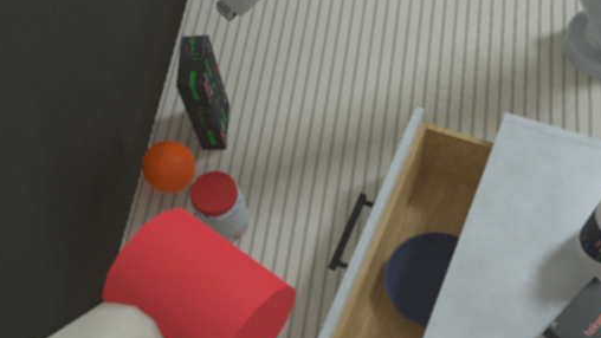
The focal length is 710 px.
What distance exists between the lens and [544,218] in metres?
0.839

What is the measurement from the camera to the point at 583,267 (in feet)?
2.645

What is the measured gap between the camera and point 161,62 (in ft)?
4.439

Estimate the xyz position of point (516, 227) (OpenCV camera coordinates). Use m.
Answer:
(0.253, 0.069, 0.836)

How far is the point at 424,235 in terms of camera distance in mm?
984

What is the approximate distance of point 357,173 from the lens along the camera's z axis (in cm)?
109.2

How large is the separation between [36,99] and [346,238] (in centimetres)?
44.0

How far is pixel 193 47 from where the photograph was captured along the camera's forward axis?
100.5 cm

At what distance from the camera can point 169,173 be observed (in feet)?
3.421

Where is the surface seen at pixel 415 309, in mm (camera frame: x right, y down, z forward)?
(157, 191, 959)

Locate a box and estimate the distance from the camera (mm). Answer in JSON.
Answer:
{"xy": [202, 92], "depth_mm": 991}

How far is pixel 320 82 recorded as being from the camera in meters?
1.178
